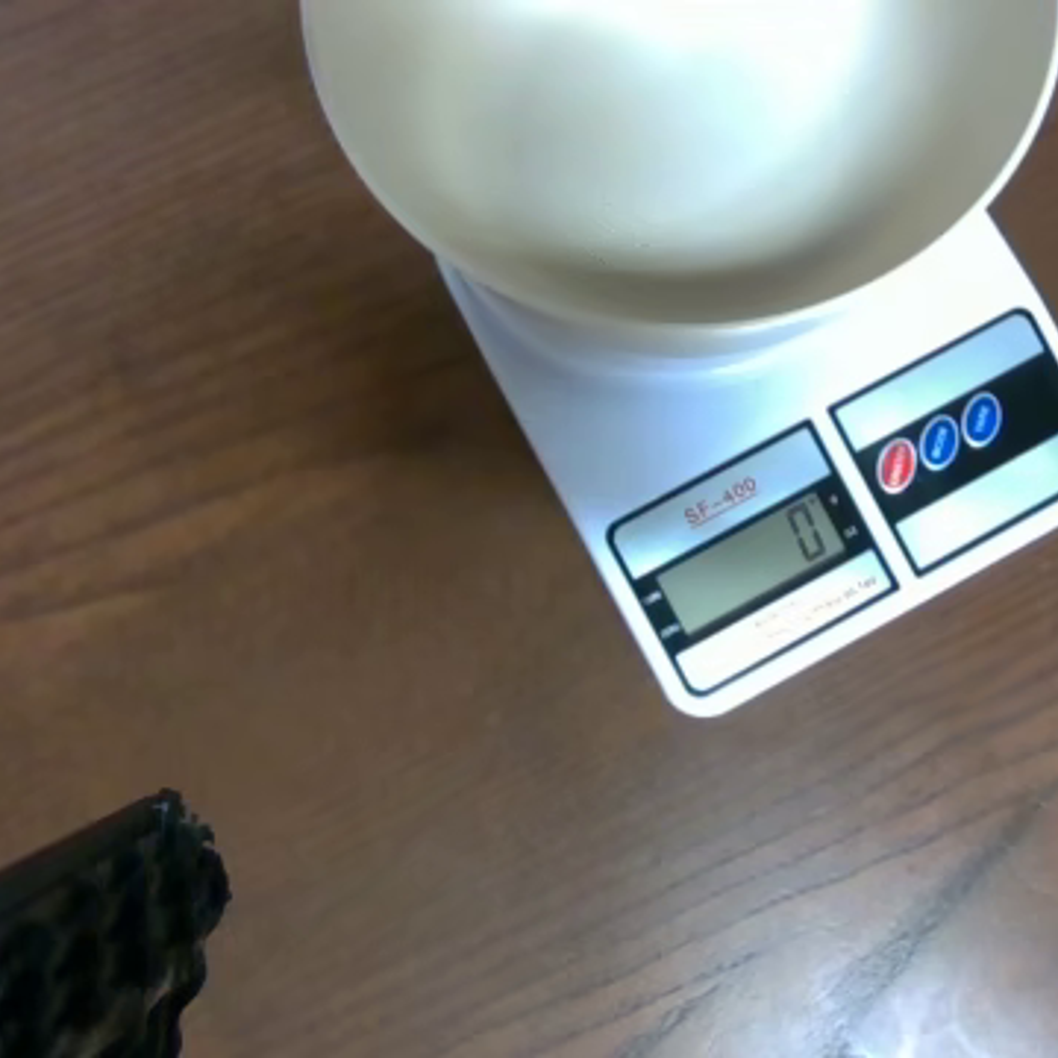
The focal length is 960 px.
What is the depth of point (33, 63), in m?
0.315
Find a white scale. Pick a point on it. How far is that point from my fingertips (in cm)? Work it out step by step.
Where the fingertips would meet: at (659, 867), depth ~ 9.5 cm
White scale: at (800, 480), depth ~ 27.3 cm
Forward = object depth - fingertip depth = 27.3 - 9.5 = 17.8 cm
Right of the fingertips ~ 3.8 cm
Down from the fingertips ~ -4.8 cm
Distance = sqrt(forward**2 + right**2 + down**2) = sqrt(17.8**2 + 3.8**2 + (-4.8)**2) = 18.8 cm
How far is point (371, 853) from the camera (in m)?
0.276
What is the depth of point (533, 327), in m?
0.267
